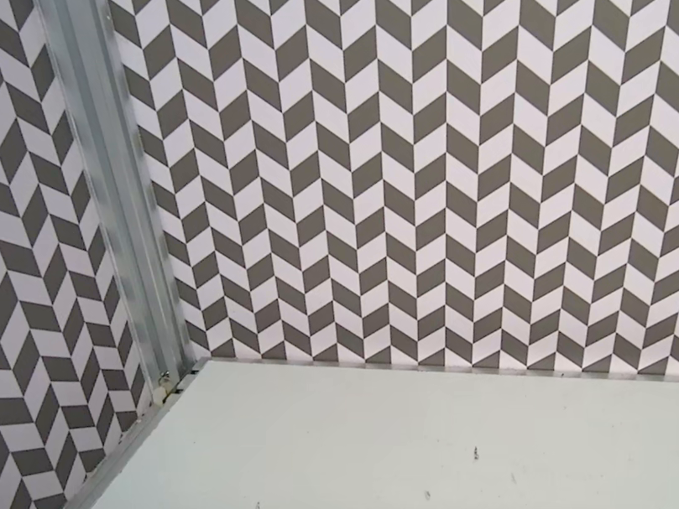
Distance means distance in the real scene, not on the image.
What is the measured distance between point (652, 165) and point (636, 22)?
9.4cm

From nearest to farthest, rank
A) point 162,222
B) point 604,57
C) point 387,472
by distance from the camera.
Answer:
point 387,472
point 604,57
point 162,222

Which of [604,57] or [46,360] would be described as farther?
[46,360]

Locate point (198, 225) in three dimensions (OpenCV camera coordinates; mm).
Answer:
(-114, -17, 519)

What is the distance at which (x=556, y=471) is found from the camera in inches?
13.71

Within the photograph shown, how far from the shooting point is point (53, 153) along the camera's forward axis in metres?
0.459

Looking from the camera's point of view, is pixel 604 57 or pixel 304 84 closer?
pixel 604 57

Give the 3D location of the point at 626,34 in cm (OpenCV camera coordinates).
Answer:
(20.2, -14.2, 39.1)

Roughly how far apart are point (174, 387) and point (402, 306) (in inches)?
8.89

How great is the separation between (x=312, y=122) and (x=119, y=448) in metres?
0.298

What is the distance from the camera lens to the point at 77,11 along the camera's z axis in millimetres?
455

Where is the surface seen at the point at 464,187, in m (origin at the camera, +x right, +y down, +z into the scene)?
(0.104, -0.048, 0.453)

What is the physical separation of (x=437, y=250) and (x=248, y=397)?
19.3 centimetres

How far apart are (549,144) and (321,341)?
0.256 meters

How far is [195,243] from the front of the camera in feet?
1.723

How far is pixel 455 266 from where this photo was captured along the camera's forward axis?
475 millimetres

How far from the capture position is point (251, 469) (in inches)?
15.03

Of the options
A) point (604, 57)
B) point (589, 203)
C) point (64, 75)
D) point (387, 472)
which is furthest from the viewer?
point (64, 75)

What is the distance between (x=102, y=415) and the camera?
19.21 inches

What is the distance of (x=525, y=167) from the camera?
436 millimetres

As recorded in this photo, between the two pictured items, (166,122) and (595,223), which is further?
(166,122)

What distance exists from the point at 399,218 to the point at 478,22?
0.482 ft

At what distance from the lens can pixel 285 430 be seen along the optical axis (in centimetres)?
41.5
